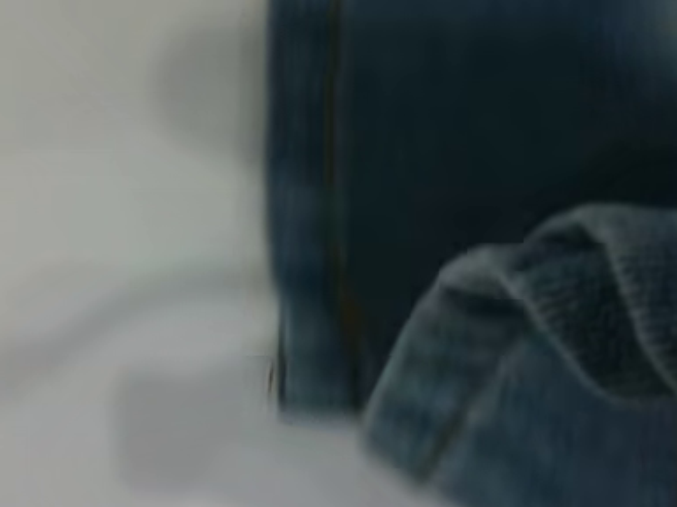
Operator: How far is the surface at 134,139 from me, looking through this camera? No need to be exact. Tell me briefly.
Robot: The range from the camera to the surface at 134,139 is 19 cm.
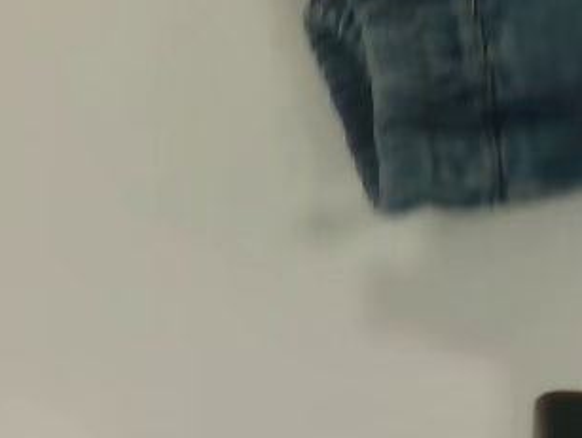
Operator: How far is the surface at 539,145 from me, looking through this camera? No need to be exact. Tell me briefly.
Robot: The range from the camera to the surface at 539,145 is 37 cm.
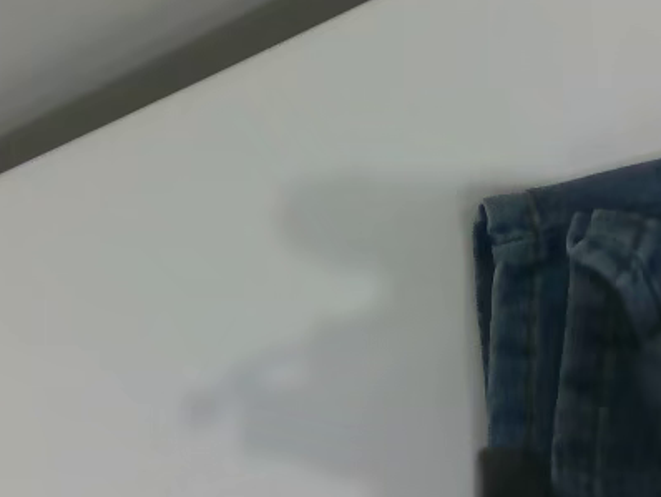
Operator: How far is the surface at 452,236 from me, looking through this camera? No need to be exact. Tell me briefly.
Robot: The range from the camera to the surface at 452,236 is 34 cm.
